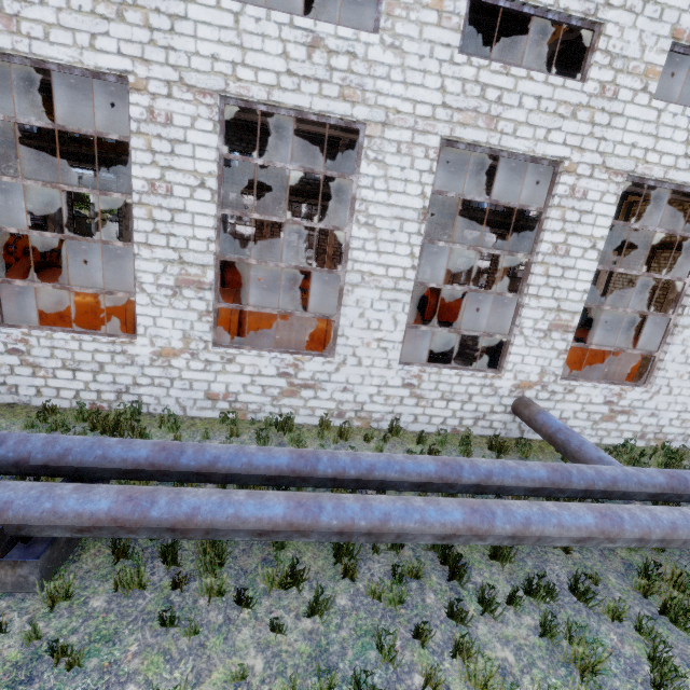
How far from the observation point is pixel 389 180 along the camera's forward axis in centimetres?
737

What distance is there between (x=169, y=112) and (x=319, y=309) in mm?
6274

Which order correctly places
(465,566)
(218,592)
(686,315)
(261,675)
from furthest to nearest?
1. (686,315)
2. (465,566)
3. (218,592)
4. (261,675)

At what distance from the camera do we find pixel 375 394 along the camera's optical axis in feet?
28.9

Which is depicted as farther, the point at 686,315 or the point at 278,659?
the point at 686,315

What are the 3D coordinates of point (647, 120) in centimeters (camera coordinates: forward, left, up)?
(758, -664, 494)

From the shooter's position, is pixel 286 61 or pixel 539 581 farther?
pixel 286 61

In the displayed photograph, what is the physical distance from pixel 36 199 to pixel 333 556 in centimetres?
7506

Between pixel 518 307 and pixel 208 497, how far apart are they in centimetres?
802

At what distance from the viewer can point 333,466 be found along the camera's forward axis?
5375 millimetres

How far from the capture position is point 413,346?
11.6 metres

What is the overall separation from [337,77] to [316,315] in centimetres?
478

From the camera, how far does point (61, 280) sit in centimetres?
1021

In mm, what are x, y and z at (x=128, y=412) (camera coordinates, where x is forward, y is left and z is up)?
(7727, 4841, -1509)

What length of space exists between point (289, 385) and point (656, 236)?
29487 mm

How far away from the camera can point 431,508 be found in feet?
15.3

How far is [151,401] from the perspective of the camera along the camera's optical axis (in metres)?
8.23

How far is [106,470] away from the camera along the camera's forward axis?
4895 millimetres

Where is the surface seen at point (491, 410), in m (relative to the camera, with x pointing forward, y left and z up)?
(9.33, -3.95, -1.76)

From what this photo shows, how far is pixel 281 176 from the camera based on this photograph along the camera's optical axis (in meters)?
23.6

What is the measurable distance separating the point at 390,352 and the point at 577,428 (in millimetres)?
6049

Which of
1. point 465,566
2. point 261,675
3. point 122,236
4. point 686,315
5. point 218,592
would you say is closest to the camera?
point 261,675

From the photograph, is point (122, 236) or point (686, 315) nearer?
point (686, 315)
